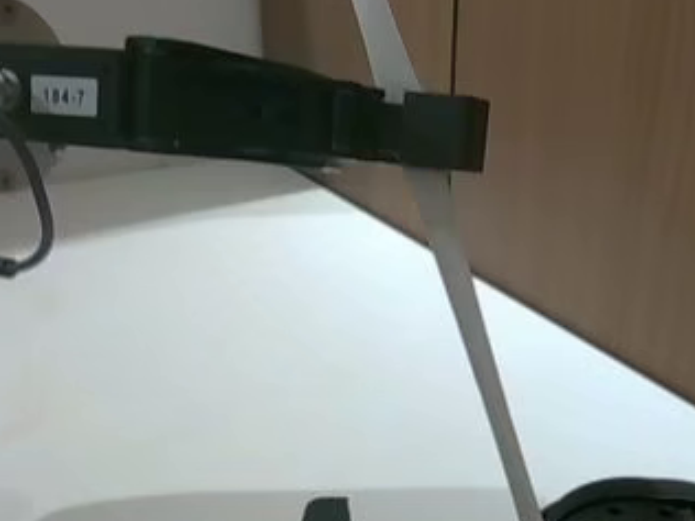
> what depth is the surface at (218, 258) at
Around 73.3 cm.
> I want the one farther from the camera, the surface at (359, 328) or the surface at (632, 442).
The surface at (359, 328).
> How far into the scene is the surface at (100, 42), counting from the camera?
Around 93.4 cm.
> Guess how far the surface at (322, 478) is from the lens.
Around 47.3 cm.
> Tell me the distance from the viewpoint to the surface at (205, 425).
Around 52.1 cm.
